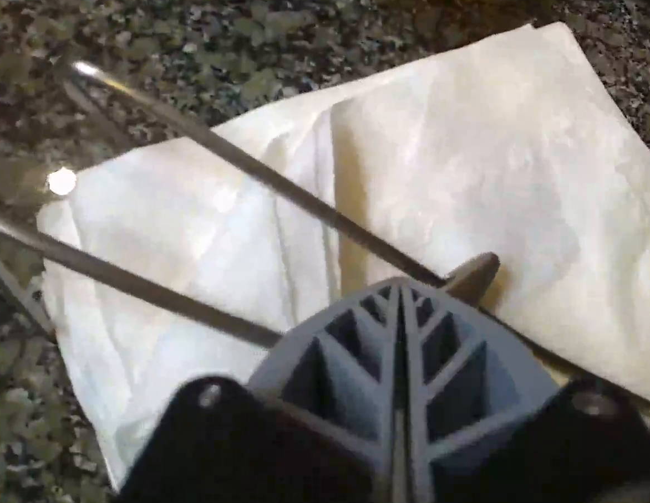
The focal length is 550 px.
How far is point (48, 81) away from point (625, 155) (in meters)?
0.197

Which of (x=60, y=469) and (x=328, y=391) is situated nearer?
(x=328, y=391)

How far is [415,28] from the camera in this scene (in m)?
0.224

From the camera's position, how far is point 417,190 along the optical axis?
0.141 metres

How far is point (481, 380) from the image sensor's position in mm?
88

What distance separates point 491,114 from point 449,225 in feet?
0.129

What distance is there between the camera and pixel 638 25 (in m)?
0.253

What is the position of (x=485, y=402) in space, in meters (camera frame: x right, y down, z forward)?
(0.025, 0.024, 0.086)

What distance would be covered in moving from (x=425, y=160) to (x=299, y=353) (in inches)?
2.80

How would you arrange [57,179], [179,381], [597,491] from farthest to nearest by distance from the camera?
[57,179]
[179,381]
[597,491]

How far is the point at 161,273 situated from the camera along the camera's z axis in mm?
125

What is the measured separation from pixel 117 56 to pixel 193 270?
0.111 m

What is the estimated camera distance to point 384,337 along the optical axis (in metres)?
0.096

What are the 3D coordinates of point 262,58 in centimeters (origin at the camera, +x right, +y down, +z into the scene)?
(-2.6, -7.3, 20.4)

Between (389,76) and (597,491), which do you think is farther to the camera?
(389,76)

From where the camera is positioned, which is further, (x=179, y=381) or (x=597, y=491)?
(x=179, y=381)

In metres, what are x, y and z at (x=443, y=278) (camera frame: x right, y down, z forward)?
(0.029, 0.008, 0.134)

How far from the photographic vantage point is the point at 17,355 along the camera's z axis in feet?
0.511

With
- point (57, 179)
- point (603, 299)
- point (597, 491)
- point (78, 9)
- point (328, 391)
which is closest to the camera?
point (597, 491)

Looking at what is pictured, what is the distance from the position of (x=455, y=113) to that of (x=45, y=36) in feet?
0.501

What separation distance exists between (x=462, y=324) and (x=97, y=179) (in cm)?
9.2

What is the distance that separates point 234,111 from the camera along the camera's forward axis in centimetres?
19.4

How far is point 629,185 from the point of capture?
153 millimetres
